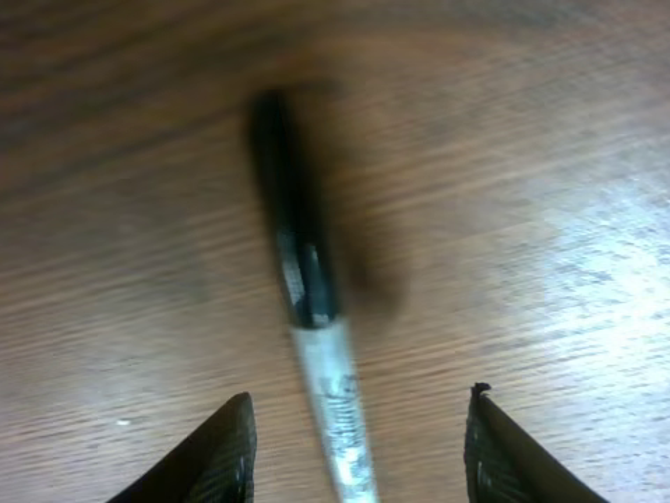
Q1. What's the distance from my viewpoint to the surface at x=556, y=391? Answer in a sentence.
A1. From where the picture was taken, the surface at x=556, y=391 is about 12.2 centimetres away.

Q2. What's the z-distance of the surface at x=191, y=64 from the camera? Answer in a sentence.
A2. From where the picture was taken, the surface at x=191, y=64 is about 9.2 centimetres away.

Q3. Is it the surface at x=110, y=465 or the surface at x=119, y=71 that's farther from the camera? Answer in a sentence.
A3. As for the surface at x=110, y=465 and the surface at x=119, y=71, the farther away is the surface at x=110, y=465.

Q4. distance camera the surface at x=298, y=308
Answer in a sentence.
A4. From the viewpoint of this photo, the surface at x=298, y=308 is 11.4 centimetres away.

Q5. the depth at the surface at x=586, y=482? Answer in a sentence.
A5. The surface at x=586, y=482 has a depth from the camera of 13.6 centimetres.

